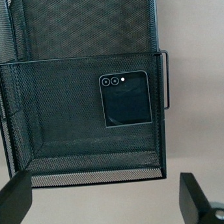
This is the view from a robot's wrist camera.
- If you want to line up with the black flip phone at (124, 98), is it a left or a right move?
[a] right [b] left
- a
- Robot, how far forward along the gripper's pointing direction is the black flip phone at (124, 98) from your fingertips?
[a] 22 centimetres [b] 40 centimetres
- a
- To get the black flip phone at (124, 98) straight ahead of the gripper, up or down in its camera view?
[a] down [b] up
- b
